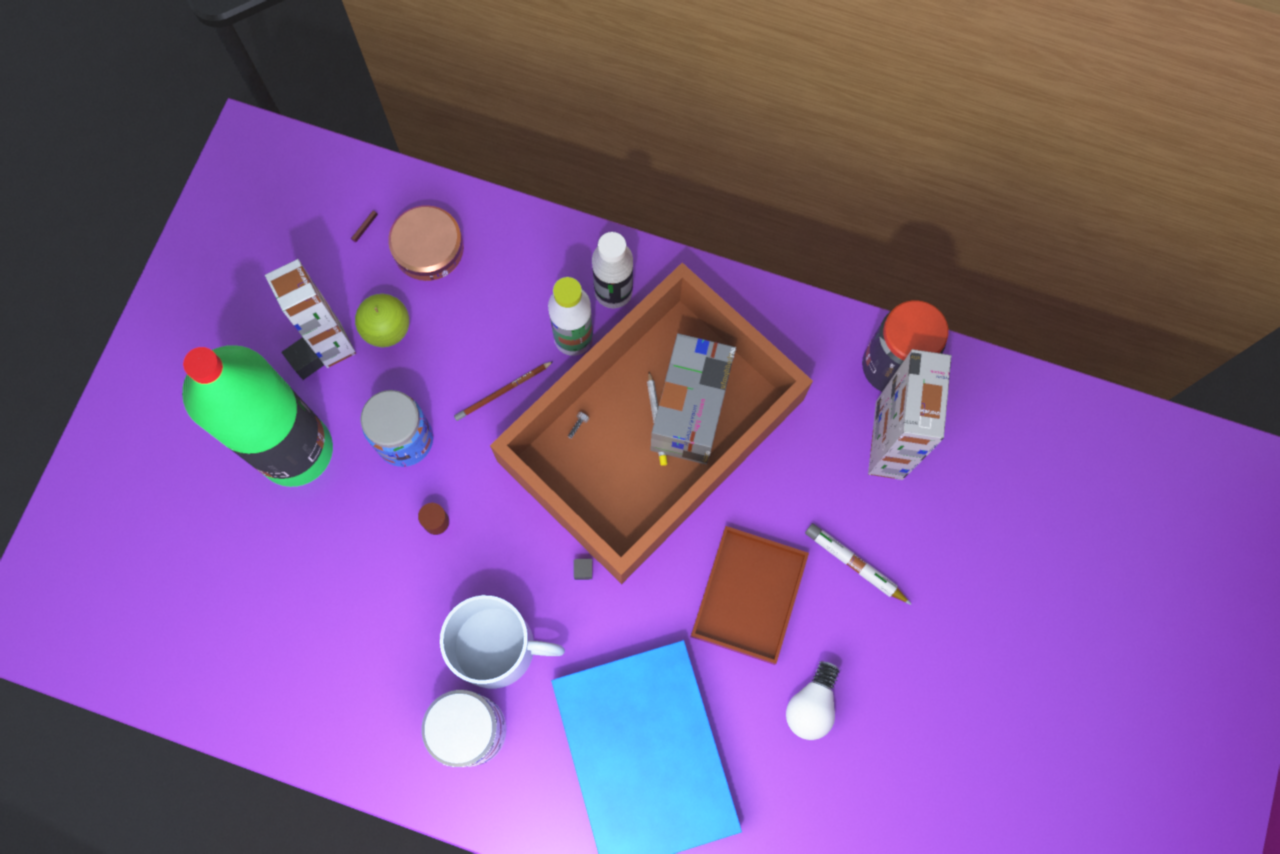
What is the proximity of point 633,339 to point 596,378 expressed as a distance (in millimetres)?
62

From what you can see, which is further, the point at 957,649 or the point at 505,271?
the point at 505,271

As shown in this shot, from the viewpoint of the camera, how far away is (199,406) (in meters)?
1.109

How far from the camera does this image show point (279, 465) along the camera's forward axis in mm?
1262

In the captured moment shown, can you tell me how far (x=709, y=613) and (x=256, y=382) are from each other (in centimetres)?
53.8

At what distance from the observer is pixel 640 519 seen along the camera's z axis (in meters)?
1.344

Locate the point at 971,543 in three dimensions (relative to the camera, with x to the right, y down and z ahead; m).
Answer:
(0.373, 0.131, 1.342)

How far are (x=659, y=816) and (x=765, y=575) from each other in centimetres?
28.3

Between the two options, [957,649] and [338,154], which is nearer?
[957,649]

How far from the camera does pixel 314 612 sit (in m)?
1.316

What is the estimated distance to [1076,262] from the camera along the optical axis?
172.7cm

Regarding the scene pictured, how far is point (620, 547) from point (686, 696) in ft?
0.599

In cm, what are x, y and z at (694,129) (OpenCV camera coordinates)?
(7.9, -43.3, 173.8)

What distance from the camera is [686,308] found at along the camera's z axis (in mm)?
1411

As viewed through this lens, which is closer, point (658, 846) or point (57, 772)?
point (658, 846)

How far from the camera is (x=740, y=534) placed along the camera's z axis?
1328 mm

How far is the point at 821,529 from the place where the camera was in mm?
1334
